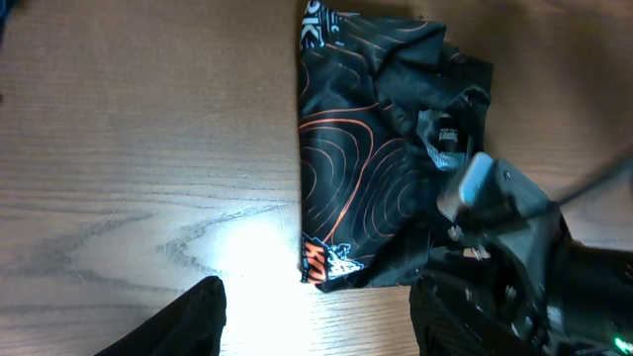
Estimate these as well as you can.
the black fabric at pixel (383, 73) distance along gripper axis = 7.8in.
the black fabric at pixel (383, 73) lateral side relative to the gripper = Right.
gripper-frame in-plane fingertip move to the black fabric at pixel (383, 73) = Right 2.0in; up 1.4in.
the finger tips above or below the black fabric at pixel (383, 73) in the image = Below.
